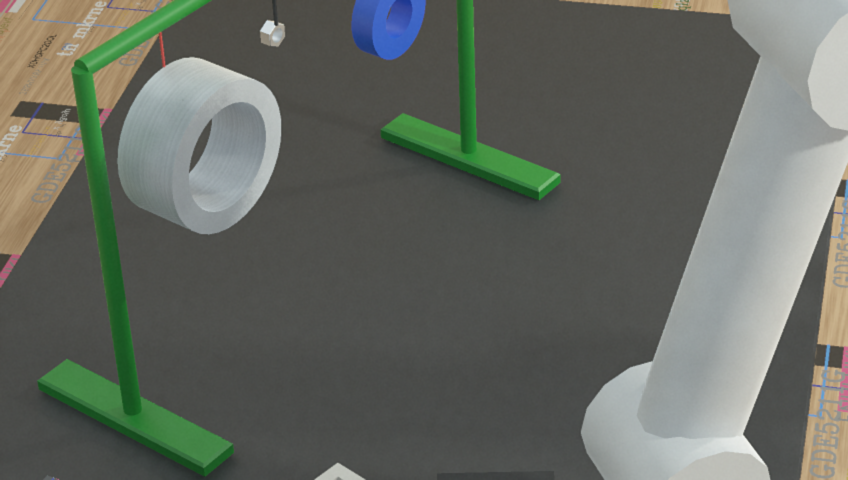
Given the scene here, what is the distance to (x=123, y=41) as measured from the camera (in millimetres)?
1354

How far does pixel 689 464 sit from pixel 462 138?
562 millimetres

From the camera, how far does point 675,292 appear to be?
160.7 cm

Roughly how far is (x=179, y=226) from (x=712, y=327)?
0.60 m

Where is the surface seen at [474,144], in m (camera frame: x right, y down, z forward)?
(0.041, -0.077, 1.743)

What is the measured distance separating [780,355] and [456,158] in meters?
0.34

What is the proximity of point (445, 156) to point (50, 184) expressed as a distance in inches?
54.40

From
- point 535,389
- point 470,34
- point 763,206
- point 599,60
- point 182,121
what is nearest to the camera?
point 763,206

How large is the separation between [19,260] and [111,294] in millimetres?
258

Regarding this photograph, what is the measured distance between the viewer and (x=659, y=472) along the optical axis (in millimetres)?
1241

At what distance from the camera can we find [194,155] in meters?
1.78

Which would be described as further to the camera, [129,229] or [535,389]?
[129,229]

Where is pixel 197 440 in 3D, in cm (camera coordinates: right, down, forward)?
(-15.5, 13.7, 147.3)

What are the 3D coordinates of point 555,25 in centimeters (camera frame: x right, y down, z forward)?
(11.8, -19.2, 192.9)

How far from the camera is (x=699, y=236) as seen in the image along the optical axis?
1216mm

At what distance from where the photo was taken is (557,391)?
152.0 cm

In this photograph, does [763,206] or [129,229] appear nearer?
[763,206]

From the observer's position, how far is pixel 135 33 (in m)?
1.36

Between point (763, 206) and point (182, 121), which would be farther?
point (182, 121)

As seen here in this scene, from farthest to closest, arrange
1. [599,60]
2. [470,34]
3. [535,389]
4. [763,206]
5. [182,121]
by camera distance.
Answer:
1. [599,60]
2. [470,34]
3. [535,389]
4. [182,121]
5. [763,206]

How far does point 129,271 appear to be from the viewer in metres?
1.65

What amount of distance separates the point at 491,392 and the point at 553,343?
0.07 m

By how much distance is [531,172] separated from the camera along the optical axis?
1.72 m
